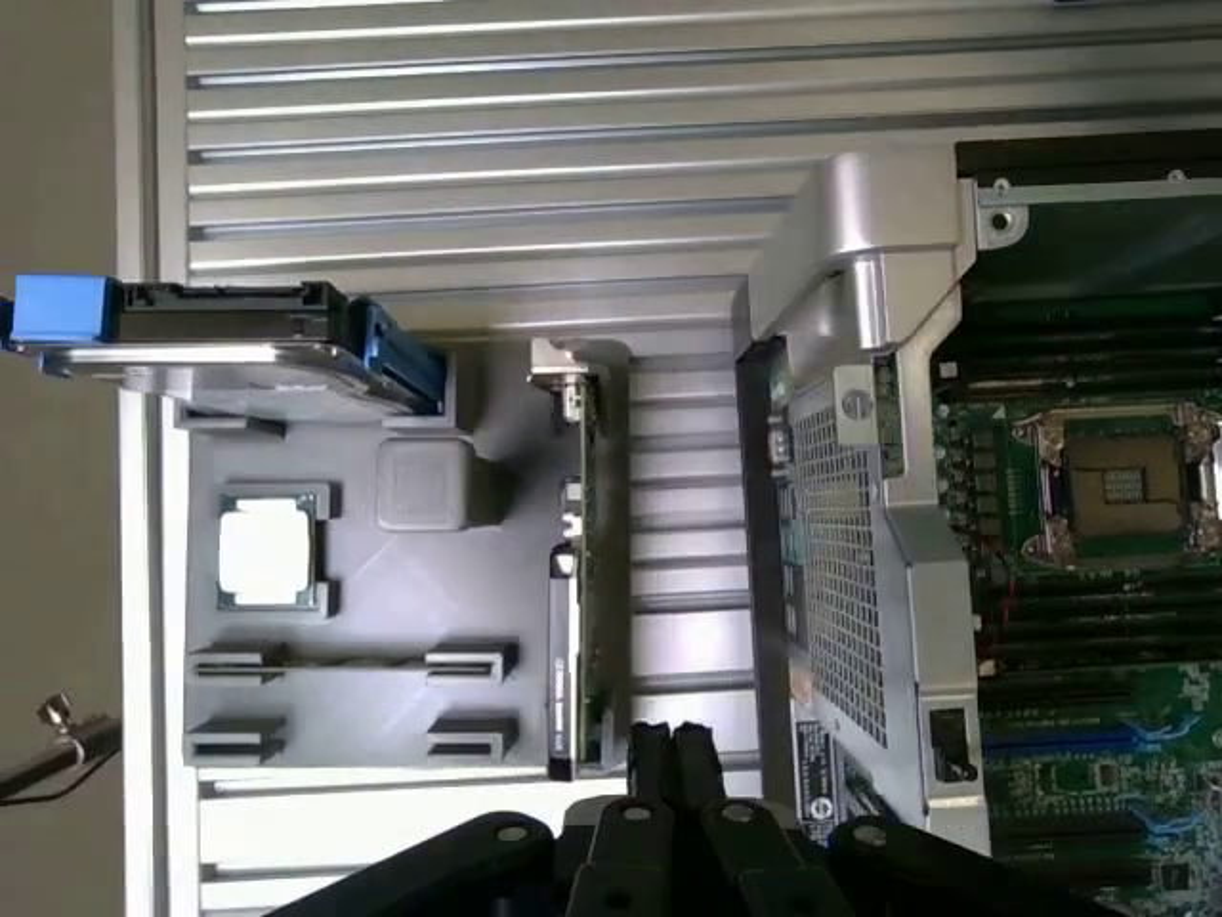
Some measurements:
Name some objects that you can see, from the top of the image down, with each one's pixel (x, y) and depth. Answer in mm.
open computer server chassis: [980, 384]; 358 mm
green motherboard: [1077, 444]; 356 mm
CPU processor: [270, 556]; 355 mm
gray plastic tray: [400, 595]; 368 mm

